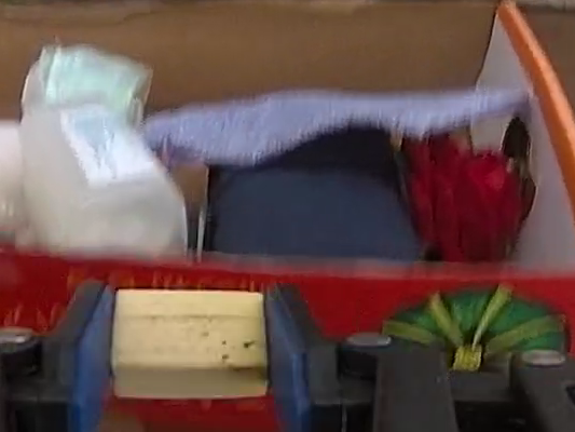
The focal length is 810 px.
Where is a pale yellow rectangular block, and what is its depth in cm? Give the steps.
Pixel: (189, 333)
Edges: (189, 289), (189, 400)
Size in pixels = 400 - 289 = 111 px
True size ≈ 1.9 cm
Distance from the camera = focal length · true size / size in pixels = 810 · 1.9 / 111 = 13.9 cm
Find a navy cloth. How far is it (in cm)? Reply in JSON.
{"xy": [318, 214], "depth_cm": 25.8}
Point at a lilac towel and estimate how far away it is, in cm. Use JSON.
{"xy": [329, 117], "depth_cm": 28.3}
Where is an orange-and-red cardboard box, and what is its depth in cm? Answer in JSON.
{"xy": [553, 110], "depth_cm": 27.2}
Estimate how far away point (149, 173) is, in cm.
26.6
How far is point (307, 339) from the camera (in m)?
0.11
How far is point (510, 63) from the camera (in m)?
0.35
